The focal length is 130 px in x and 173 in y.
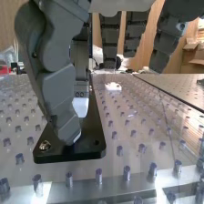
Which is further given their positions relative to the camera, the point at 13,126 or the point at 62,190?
the point at 13,126

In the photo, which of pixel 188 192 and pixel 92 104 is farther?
pixel 92 104

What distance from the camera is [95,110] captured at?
19.2cm

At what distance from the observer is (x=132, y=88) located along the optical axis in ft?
1.106

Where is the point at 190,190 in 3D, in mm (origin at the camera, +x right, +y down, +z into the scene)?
(65, 50, 93)

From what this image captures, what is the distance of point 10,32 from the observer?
95.04 inches

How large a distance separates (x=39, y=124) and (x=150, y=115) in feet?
0.549

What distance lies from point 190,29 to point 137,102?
356.4cm

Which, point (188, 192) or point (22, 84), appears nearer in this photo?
point (188, 192)

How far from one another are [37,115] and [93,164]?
12.8cm

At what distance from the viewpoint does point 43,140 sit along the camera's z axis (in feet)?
0.420

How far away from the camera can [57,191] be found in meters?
0.091

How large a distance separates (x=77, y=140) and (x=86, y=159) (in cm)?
2.0

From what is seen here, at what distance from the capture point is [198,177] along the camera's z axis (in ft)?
0.338

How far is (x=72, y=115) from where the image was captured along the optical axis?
3.60 inches

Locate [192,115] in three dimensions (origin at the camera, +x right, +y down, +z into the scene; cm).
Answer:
(14.6, 1.7, 20.2)

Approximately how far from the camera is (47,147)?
120 millimetres

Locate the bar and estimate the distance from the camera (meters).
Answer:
(96, 132), 0.143 meters
